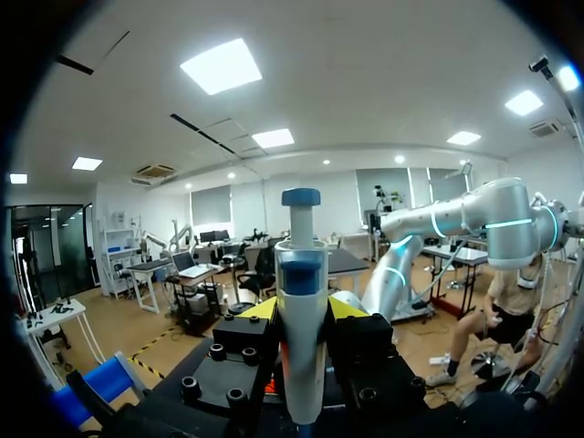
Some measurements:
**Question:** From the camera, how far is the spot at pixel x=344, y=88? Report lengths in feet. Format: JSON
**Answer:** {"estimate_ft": 5.6}

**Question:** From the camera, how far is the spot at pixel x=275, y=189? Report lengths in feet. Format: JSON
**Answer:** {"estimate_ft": 17.3}

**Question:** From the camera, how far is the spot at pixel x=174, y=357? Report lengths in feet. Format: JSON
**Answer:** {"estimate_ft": 4.4}

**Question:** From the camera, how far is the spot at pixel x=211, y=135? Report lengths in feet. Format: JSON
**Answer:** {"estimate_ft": 8.0}

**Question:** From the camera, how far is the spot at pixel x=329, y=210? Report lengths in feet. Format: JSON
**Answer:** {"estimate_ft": 17.0}

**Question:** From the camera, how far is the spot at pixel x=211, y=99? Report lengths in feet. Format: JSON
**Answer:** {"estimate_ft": 5.2}

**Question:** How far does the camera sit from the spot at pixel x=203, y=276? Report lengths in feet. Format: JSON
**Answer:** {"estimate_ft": 6.4}

